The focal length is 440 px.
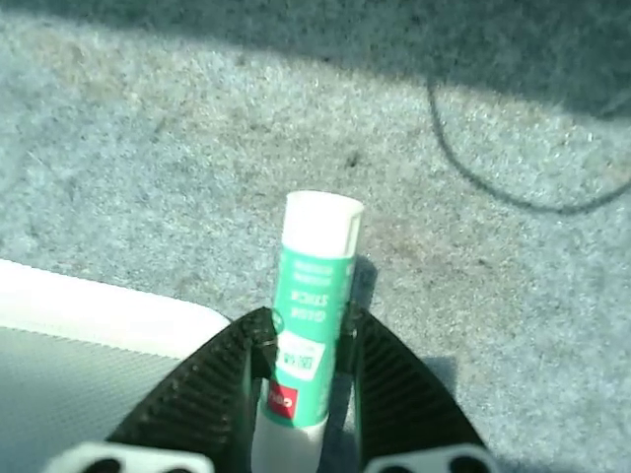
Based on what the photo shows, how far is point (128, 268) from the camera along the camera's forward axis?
0.177 m

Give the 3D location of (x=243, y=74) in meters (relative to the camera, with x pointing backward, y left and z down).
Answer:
(-0.171, 0.032, -0.062)

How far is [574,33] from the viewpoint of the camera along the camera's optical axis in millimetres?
164

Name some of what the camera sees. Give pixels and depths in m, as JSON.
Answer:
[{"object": "green glue stick", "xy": [317, 261], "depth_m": 0.115}]

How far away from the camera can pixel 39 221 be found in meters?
0.179

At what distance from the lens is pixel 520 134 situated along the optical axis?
16.7cm

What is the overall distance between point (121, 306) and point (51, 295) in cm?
3.0

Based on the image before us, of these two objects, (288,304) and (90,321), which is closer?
(288,304)

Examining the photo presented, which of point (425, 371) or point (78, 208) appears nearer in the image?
point (425, 371)

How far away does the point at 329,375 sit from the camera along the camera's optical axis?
0.124 m

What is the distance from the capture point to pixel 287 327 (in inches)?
4.70

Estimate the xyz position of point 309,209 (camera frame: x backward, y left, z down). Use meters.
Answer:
(-0.114, 0.005, -0.007)

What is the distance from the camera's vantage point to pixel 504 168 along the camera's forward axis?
0.550 feet

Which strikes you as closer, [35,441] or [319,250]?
[319,250]

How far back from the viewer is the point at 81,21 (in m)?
0.174

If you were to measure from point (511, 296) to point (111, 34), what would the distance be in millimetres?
184

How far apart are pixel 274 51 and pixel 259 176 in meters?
0.048

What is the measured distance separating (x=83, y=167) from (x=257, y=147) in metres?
0.070
